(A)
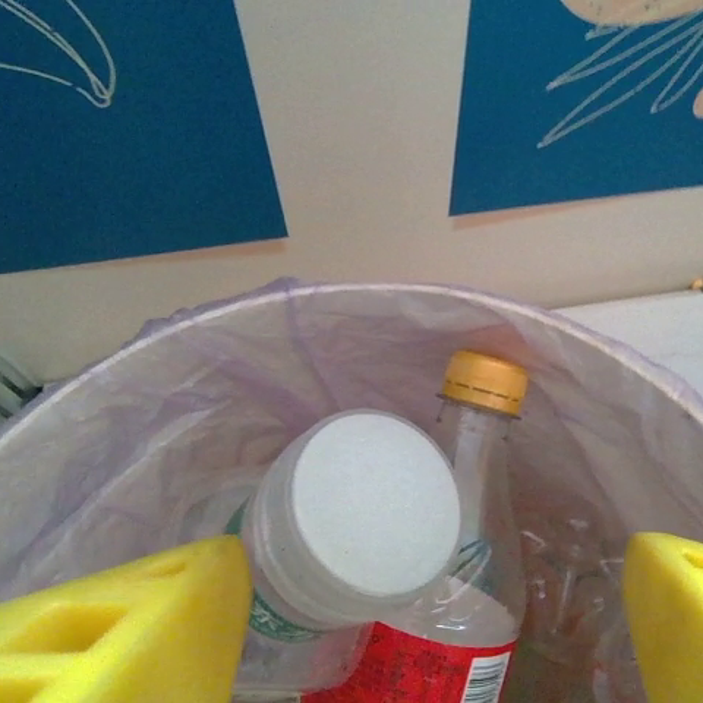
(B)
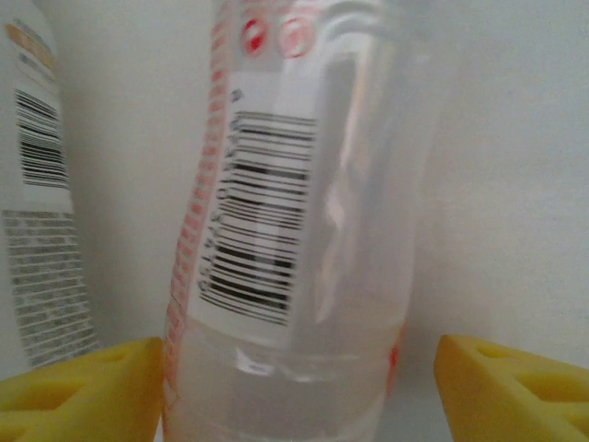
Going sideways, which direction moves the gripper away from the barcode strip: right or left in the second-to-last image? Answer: left
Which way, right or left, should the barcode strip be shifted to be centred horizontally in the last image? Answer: right
